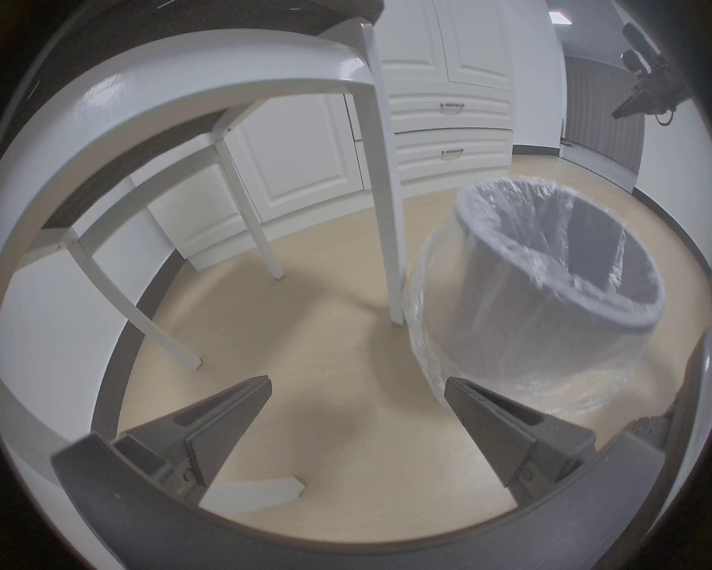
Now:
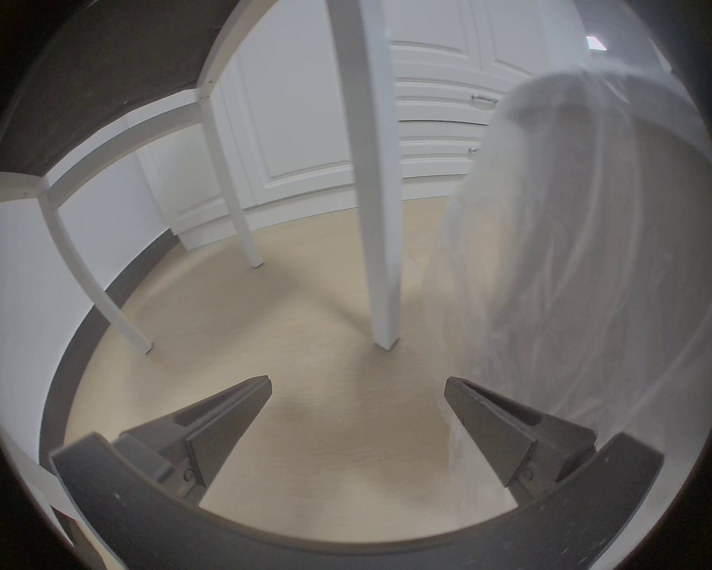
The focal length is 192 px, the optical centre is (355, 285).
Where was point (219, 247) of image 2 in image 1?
[232, 264]
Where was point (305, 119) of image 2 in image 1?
[299, 142]
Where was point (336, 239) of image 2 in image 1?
[341, 247]
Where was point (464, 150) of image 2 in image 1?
[438, 153]
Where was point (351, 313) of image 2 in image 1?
[371, 304]
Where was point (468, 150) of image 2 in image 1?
[442, 152]
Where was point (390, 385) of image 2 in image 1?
[408, 346]
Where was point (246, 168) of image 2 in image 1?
[249, 191]
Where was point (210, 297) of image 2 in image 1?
[245, 310]
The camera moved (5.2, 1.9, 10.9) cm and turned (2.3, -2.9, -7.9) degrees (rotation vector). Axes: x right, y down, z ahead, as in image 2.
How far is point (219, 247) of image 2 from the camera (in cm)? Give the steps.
Same point in image 1: (232, 264)
Lens distortion: too large to triangulate
Estimated depth ≈ 58.8 cm
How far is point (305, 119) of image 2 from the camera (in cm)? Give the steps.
Same point in image 1: (299, 142)
Lens distortion: too large to triangulate
Estimated depth ≈ 43.2 cm
